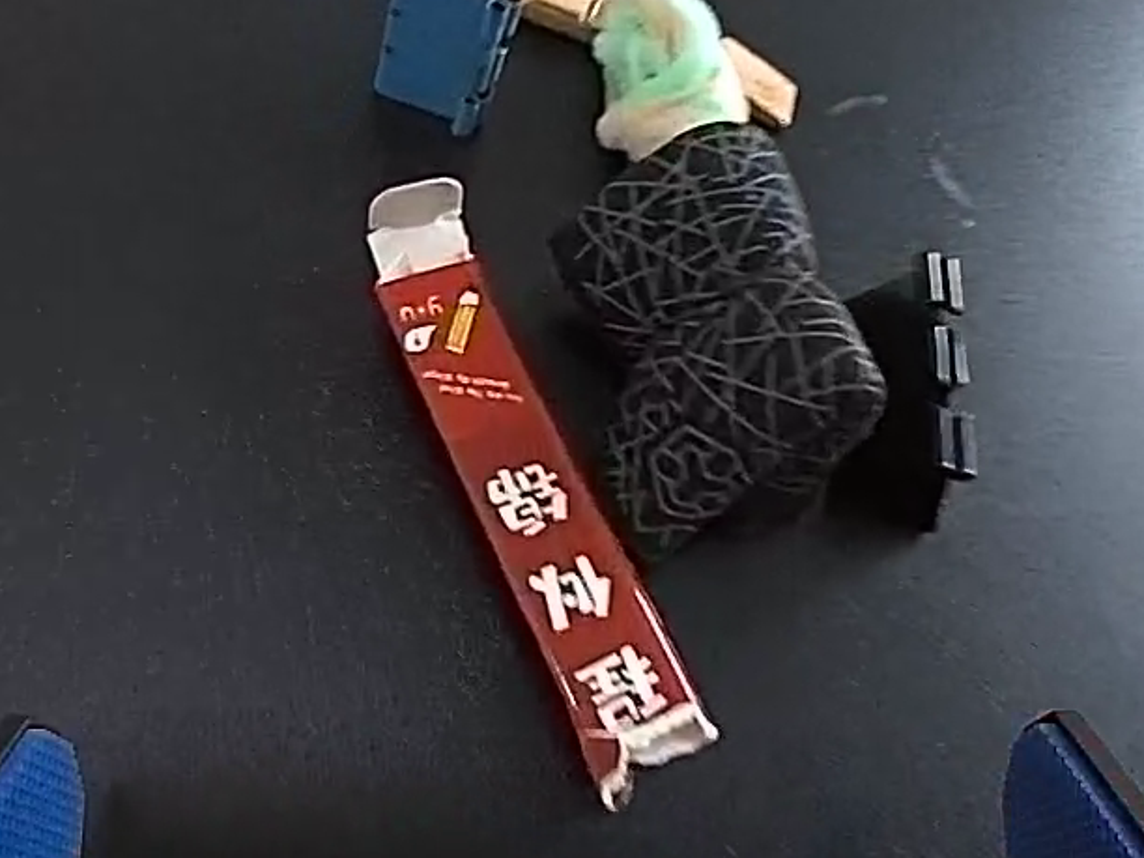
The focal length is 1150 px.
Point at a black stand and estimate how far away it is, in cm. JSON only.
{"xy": [915, 399], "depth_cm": 17.2}
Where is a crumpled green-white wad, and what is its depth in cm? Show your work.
Pixel: (666, 53)
Opposite edges: (600, 76), (722, 34)
Size in pixels = √((722 − 600)² + (76 − 34)²) = 129 px
Physical size ≈ 2.3 cm
Distance = focal length × physical size / size in pixels = 1150 × 2.3 / 129 = 20.5 cm
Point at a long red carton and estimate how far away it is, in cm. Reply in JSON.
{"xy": [541, 501], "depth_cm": 15.5}
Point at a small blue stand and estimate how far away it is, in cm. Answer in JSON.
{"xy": [447, 53], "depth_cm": 18.4}
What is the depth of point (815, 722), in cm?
16.6
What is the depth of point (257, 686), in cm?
14.9
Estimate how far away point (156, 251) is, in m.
0.174
